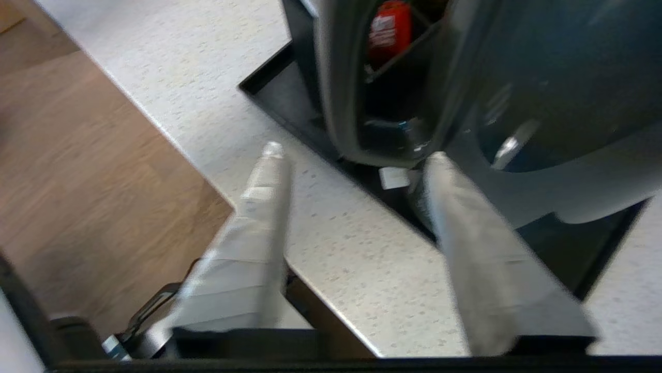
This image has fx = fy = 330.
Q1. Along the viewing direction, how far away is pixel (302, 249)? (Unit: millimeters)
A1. 280 mm

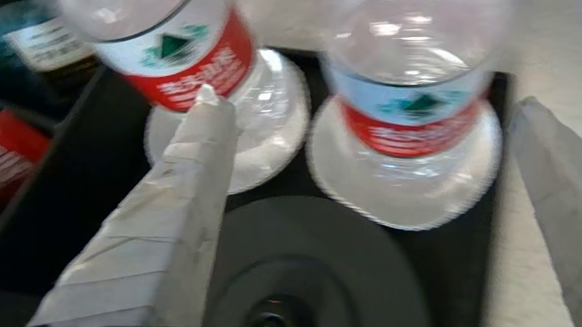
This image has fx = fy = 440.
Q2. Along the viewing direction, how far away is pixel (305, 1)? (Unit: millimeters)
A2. 300 mm

